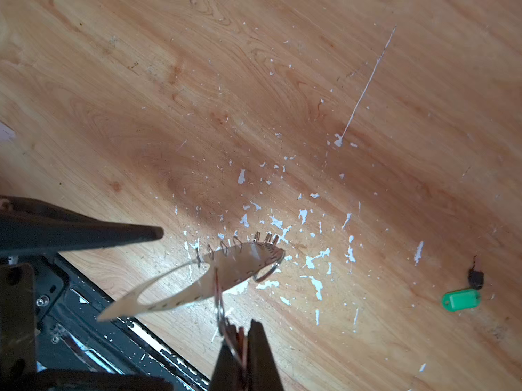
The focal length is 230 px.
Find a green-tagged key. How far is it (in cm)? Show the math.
Location: (460, 300)
Edges: (442, 303), (480, 296)
Size in pixels = √((480 - 442)² + (303 - 296)²) = 39 px
Physical size ≈ 4.9 cm
Depth = focal length · physical size / size in pixels = 230 · 4.9 / 39 = 28.9 cm
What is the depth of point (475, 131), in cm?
32.0
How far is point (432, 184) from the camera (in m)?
0.32
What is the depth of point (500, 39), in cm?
32.5
